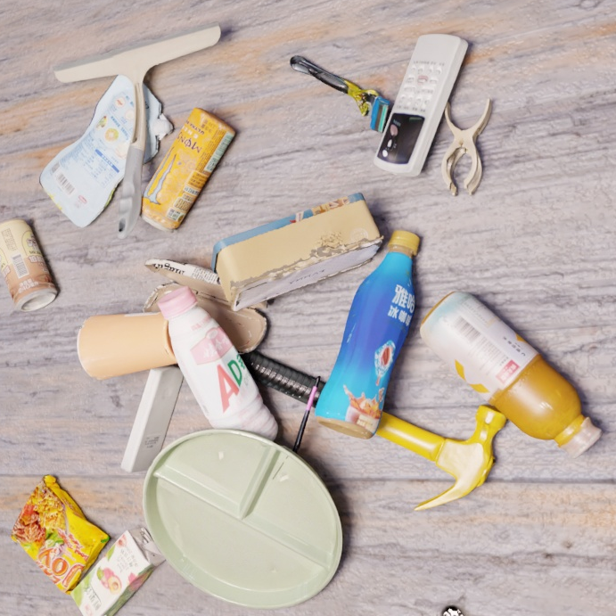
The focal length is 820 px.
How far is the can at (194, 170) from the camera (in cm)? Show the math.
Edge pixels: (216, 117), (150, 224)
Physical size ≈ 15.2 cm
Size in the image = √((216 − 150)² + (224 − 117)²) = 126 px
Depth = focal length × physical size / size in the image = 820 × 15.2 / 126 = 98.9 cm
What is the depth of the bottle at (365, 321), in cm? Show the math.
Edge pixels: (407, 232), (340, 433)
Physical size ≈ 21.8 cm
Size in the image = √((407 − 340)² + (433 − 232)²) = 212 px
Depth = focal length × physical size / size in the image = 820 × 21.8 / 212 = 84.3 cm
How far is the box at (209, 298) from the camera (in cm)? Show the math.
Edge pixels: (145, 266), (268, 320)
Physical size ≈ 15.5 cm
Size in the image = √((268 − 145)² + (320 − 266)²) = 134 px
Depth = focal length × physical size / size in the image = 820 × 15.5 / 134 = 94.9 cm
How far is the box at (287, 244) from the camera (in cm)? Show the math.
Edge pixels: (218, 278), (375, 222)
Physical size ≈ 17.5 cm
Size in the image = √((375 − 218)² + (278 − 222)²) = 167 px
Depth = focal length × physical size / size in the image = 820 × 17.5 / 167 = 85.9 cm
